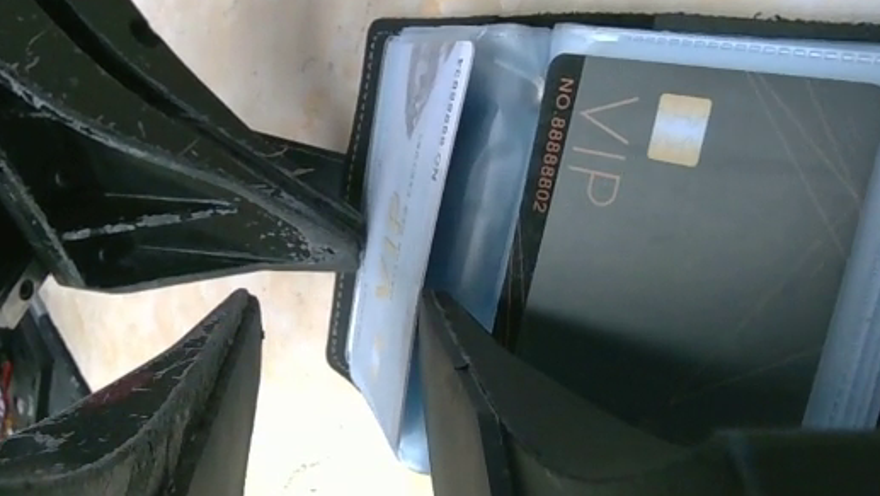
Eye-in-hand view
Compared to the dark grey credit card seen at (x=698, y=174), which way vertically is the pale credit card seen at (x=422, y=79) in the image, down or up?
Up.
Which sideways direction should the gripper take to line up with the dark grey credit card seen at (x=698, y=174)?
Right.
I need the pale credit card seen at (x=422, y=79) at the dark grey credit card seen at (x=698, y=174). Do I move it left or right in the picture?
Right.
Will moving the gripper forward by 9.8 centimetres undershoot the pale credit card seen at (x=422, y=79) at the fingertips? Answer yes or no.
No.
